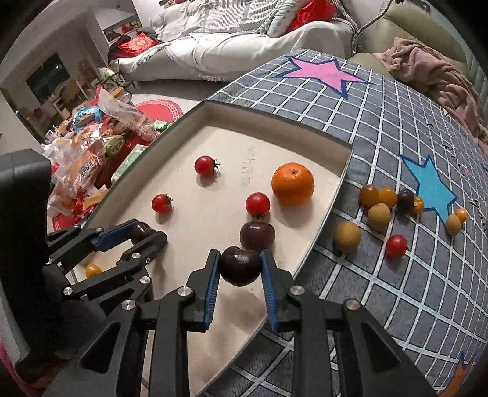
(1) Is the red tomato at pixel 258,204 too wide to fit in a gripper that opens to 4 cm?
Solution: No.
(2) With respect to the image's vertical axis, is the dark cherry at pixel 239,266 displaced down or up from the white tray at pixel 251,142?
Solution: Down.
(3) In the image, should the red tomato at pixel 258,204 move up or down to reach the dark cherry?
Solution: Down.
(4) Look at the red tomato at pixel 258,204. Is the dark cherry farther from the camera than that, or closer?
Solution: Closer.
(5) The dark cherry stays put; to reach it, must the white tray at pixel 251,142 move farther from the camera or closer to it?
Solution: Closer.
